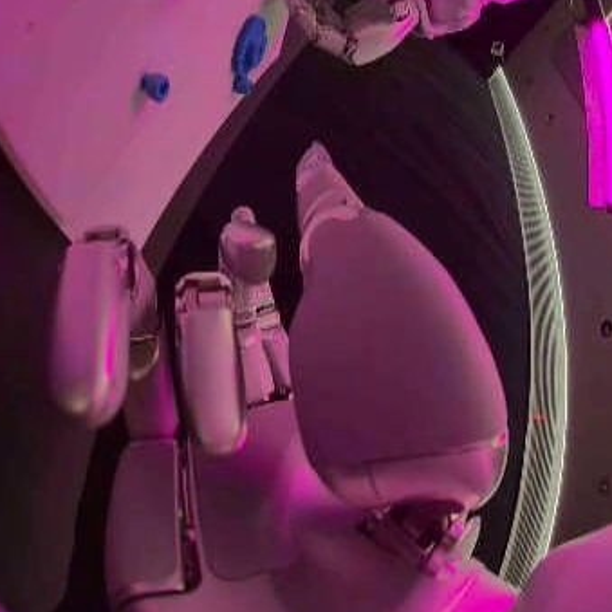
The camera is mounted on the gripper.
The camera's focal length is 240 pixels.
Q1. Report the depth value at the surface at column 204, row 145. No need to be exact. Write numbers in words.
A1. ten inches

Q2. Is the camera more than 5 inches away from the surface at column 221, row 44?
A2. yes

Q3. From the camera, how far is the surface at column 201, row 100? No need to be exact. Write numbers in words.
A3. eight inches

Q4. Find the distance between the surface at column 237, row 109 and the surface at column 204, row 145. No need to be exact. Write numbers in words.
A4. four inches

